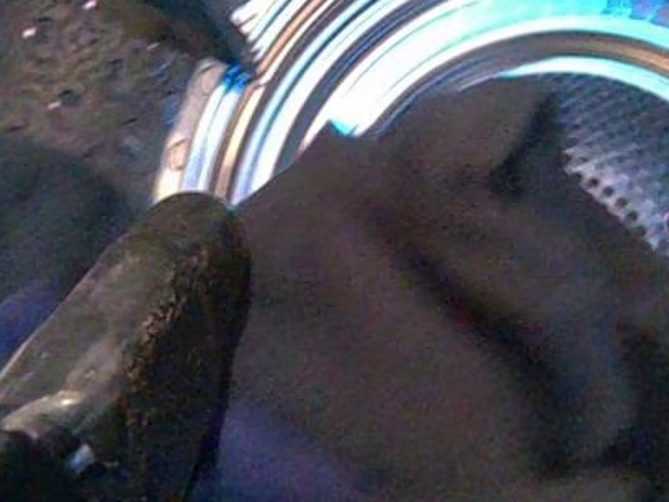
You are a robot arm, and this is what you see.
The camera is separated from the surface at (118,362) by 6.2 centimeters.
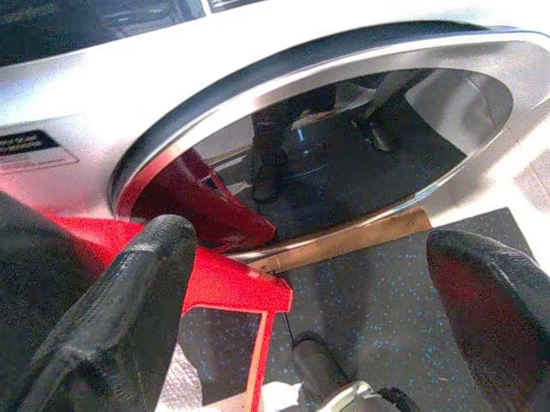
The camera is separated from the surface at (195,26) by 17.0 centimeters.
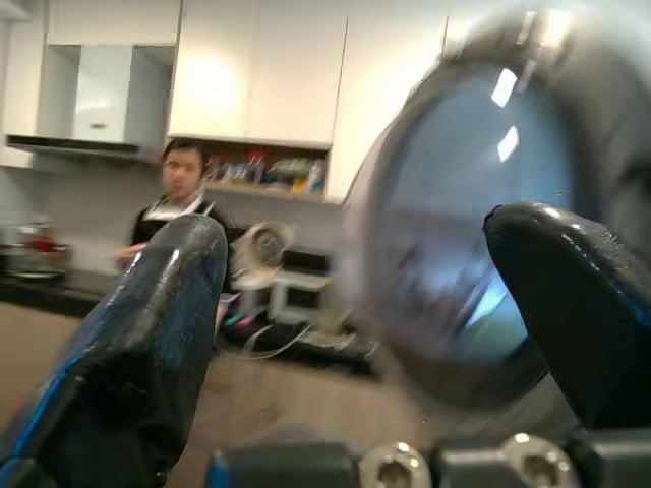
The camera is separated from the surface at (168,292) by 6.5 centimeters.
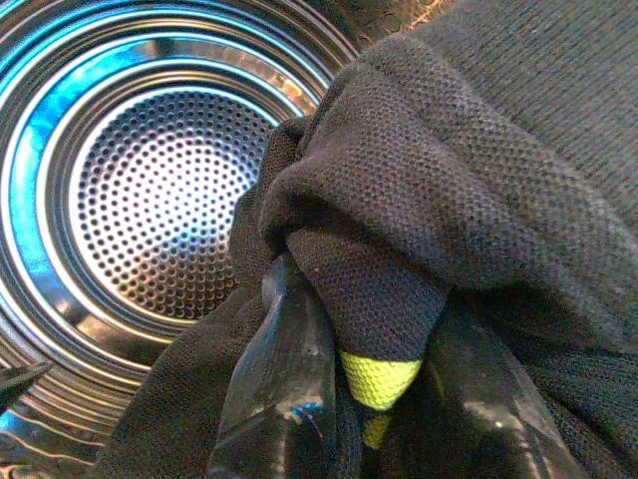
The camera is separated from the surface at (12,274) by 40.8 centimeters.
